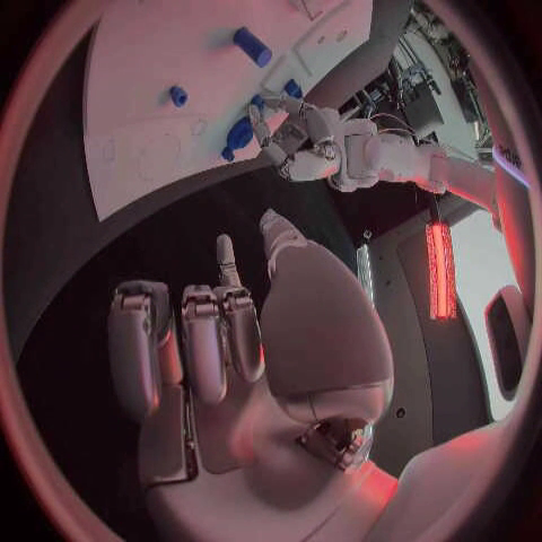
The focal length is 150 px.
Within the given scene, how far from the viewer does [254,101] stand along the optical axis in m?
0.182

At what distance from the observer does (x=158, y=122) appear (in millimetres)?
107

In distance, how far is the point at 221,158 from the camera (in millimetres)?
274

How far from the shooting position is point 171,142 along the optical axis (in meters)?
0.144

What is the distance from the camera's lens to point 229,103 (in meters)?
0.160

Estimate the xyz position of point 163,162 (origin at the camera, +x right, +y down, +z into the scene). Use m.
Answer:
(-0.141, -0.119, 0.159)

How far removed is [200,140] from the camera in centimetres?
18.4

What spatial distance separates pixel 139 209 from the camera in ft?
0.660

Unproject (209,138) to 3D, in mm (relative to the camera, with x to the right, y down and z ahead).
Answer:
(-90, -167, 196)

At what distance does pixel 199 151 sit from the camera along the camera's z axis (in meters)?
0.205

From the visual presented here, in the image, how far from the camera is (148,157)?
0.131 meters

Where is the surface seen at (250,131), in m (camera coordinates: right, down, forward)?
(-0.030, -0.203, 0.232)
